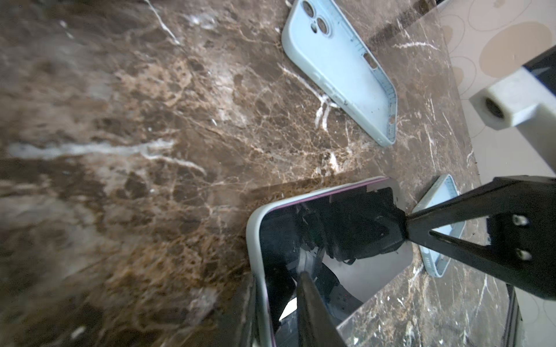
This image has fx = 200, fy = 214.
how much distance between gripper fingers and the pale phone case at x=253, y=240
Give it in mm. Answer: About 23 mm.
